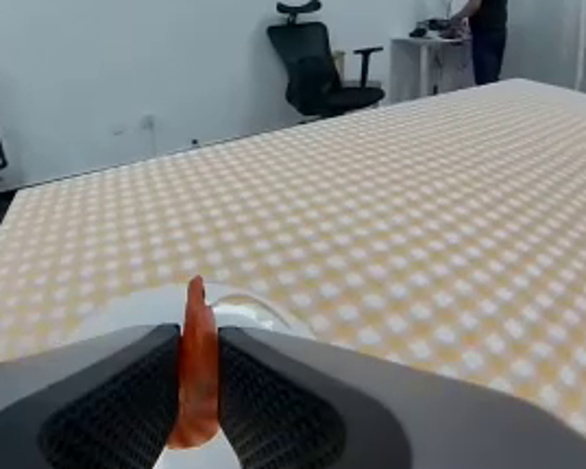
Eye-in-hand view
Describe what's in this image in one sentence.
A gripper holds a slim orange-red object over a white plate on a checkered tablecloth, with an office chair and a person at a desk in the background.
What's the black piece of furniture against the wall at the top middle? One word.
Chair
Tell me the distance from the camera to the surface at 336,140. In inches, please.
18.4 inches.
In this picture, how far from the camera is the orange-red shrimp near 197,365? In inches, please.
3.8 inches.
What is the depth value of the plate near 245,308? In inches, please.
8.3 inches.
farther from camera: the surface at 245,313 or the surface at 360,35?
The surface at 360,35.
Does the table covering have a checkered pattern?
Yes, it's checkered.
